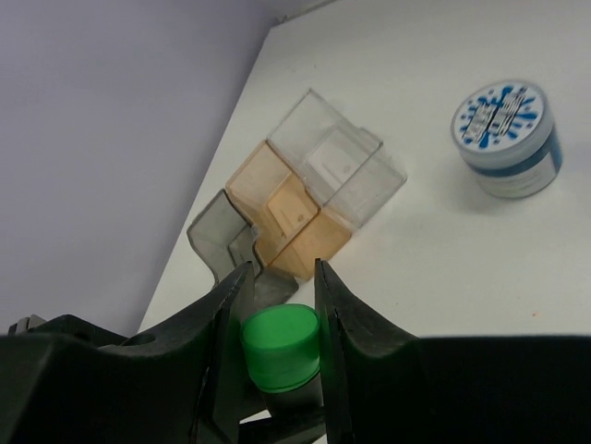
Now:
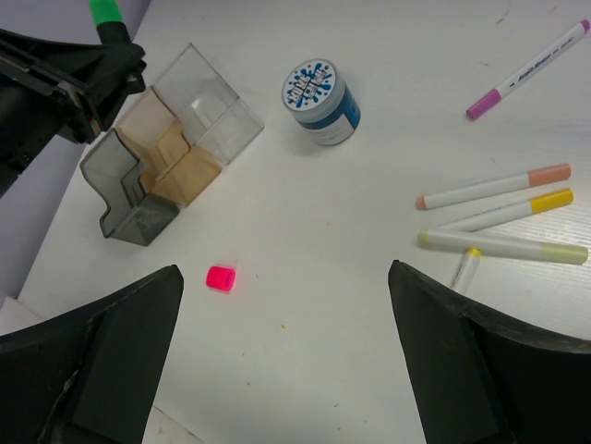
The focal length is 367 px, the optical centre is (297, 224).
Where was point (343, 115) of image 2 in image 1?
[548, 154]
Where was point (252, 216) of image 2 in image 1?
[402, 298]
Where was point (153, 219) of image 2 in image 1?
[270, 297]
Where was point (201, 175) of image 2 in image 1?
[329, 241]
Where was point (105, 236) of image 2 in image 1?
hidden
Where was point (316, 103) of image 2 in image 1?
[514, 140]
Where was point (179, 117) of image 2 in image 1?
[298, 172]
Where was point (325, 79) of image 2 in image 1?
[523, 105]
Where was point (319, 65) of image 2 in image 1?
[510, 88]
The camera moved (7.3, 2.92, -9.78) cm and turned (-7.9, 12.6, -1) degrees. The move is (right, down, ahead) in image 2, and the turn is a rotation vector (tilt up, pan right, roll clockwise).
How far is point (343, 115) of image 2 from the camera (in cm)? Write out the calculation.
Same point in image 1: (548, 154)
Lens distortion: small
Corrected for the turn = (548, 154) rotated by (7.9, -12.6, 1) degrees = (451, 114)
Shift in x = 451 − 343 = 108 px
Pixels from centre = 451 − 297 = 154 px
Depth = (focal length × move right − pixels from centre × move ahead) / shift = (367 × 7.3 − 154 × (-9.78)) / 108 = (2679.1 − (-1506.12)) / 108 = 4185.22 / 108 = 38.8 cm
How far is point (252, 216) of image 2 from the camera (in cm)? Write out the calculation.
Same point in image 1: (402, 298)
Lens distortion: small
Corrected for the turn = (402, 298) rotated by (7.9, -12.6, 1) degrees = (317, 246)
Shift in x = 317 − 252 = 65 px
Pixels from centre = 317 − 297 = 20 px
Depth = (focal length × move right − pixels from centre × move ahead) / shift = (367 × 7.3 − 20 × (-9.78)) / 65 = (2679.1 − (-195.6)) / 65 = 2874.7 / 65 = 44.2 cm
